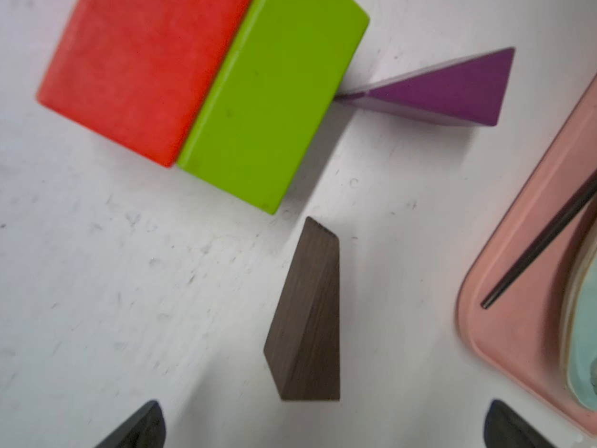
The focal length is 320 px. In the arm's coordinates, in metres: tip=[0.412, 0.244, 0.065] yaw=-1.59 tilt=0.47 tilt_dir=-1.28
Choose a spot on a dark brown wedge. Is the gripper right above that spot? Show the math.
Dark brown wedge: at (308, 314)
Where the gripper would land: (299, 365)
Error right in the picture ≈ 0.004 m
Error up in the picture ≈ 0.018 m
Picture right, in the arm's axes = (cos(yaw), sin(yaw)) = (cos(-1.59), sin(-1.59)) = (-0.019, -1.000)
Picture up, in the arm's axes = (-sin(yaw), cos(yaw)) = (1.000, -0.019)
Move = error right · picture right + error up · picture up = 0.004 · (-0.019, -1.000) + 0.018 · (1.000, -0.019) = (0.018, -0.004) m
New position = tip + move = (0.412, 0.244) + (0.018, -0.004) = (0.430, 0.240) m
Distance to move = √(0.018² + (-0.004)²) = 0.018 m
Lined up (within 0.02 m)? 0.018 < 0.02, so yes
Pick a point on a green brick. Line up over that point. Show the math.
Green brick: at (271, 94)
Where the gripper would land: (299, 365)
Error right in the picture ≈ -0.007 m
Error up in the picture ≈ 0.084 m
Picture right, in the arm's axes = (cos(yaw), sin(yaw)) = (cos(-1.59), sin(-1.59)) = (-0.019, -1.000)
Picture up, in the arm's axes = (-sin(yaw), cos(yaw)) = (1.000, -0.019)
Move = error right · picture right + error up · picture up = -0.007 · (-0.019, -1.000) + 0.084 · (1.000, -0.019) = (0.084, 0.005) m
New position = tip + move = (0.412, 0.244) + (0.084, 0.005) = (0.496, 0.249) m
Distance to move = √(0.084² + 0.005²) = 0.084 m
Lined up before moving (within 0.02 m)? 0.084 ≥ 0.02, so no
